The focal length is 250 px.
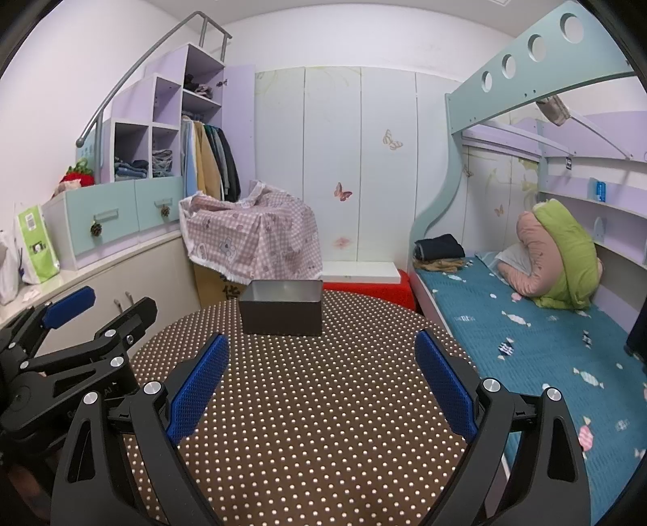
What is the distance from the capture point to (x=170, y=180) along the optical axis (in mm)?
1093

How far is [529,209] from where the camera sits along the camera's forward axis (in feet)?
4.794

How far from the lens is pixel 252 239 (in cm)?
105.6

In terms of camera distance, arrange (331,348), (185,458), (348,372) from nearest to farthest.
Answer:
(185,458) → (348,372) → (331,348)

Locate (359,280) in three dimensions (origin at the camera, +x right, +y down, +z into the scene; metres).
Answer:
(0.256, 0.068, 1.565)

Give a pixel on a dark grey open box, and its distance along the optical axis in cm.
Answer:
[281, 306], 41.0 cm

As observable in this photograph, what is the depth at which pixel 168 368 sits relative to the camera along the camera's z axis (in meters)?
0.327

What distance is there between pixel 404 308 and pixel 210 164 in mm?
1361

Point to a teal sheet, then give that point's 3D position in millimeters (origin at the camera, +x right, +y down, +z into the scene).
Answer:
(526, 336), at (876, 283, 757)

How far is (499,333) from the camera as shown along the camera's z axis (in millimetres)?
813

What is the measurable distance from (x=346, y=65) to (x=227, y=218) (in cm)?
141.9

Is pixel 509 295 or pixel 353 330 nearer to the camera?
pixel 353 330

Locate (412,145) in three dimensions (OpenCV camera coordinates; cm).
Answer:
(65.7, -86.6, 151.4)

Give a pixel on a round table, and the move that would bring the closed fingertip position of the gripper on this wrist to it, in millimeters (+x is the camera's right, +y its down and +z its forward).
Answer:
(324,405), offset (5, 132, 150)

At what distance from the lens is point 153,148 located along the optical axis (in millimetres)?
1100

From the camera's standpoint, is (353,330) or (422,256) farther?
(422,256)

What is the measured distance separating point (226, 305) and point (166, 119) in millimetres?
1289

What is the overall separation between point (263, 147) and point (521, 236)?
6.189 ft

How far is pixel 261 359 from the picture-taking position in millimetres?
366

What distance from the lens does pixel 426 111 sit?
55.23 inches
